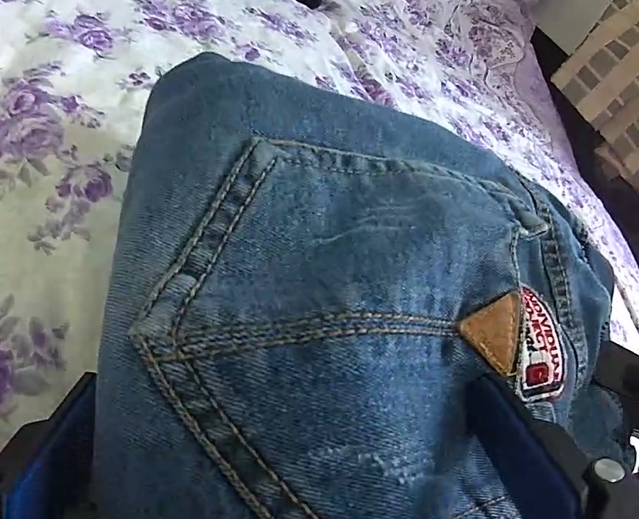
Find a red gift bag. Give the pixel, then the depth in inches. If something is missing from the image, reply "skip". skip
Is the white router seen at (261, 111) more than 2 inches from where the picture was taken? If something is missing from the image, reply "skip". skip
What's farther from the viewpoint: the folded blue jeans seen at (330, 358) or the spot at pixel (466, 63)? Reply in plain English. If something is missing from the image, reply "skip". Probably the spot at pixel (466, 63).
